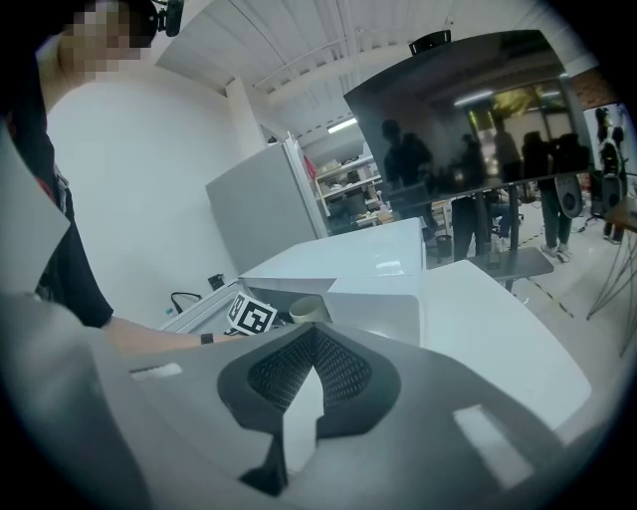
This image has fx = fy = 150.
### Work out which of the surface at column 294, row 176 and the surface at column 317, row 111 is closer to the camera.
The surface at column 294, row 176, I think.

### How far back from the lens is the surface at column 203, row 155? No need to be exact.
The surface at column 203, row 155 sits about 815mm away.

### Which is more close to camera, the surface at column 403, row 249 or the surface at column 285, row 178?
The surface at column 403, row 249 is nearer the lens.

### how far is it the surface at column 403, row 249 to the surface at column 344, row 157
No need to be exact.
~4606mm

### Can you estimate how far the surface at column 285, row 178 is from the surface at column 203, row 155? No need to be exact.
Best guess: 759mm.

